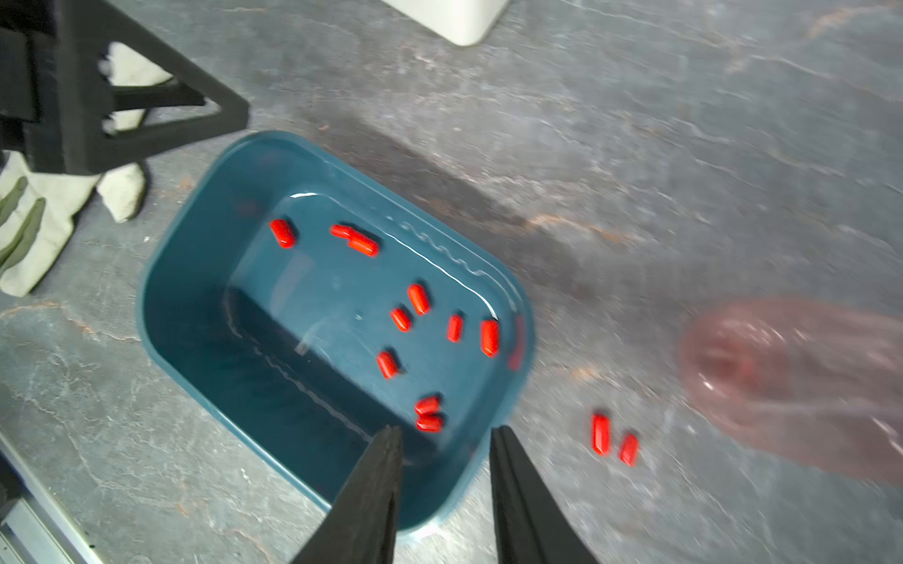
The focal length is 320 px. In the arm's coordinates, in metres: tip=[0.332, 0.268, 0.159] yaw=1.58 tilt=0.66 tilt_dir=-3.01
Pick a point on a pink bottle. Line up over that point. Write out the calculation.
Pink bottle: at (791, 369)
Going straight down, the gripper lands at: (464, 385)
Error right in the image ≈ 0.224 m
Error up in the image ≈ 0.015 m
Image right, in the arm's axes = (cos(yaw), sin(yaw)) = (cos(1.58), sin(1.58)) = (-0.009, 1.000)
Image up, in the arm's axes = (-sin(yaw), cos(yaw)) = (-1.000, -0.009)
Move = error right × image right + error up × image up = 0.224 × (-0.009, 1.000) + 0.015 × (-1.000, -0.009) = (-0.017, 0.224) m
Goal = tip + move = (0.332, 0.268) + (-0.017, 0.224) = (0.315, 0.492) m
Distance to move = √((-0.017)² + 0.224²) = 0.225 m
Lined up before moving (within 0.02 m)? 0.225 ≥ 0.02, so no
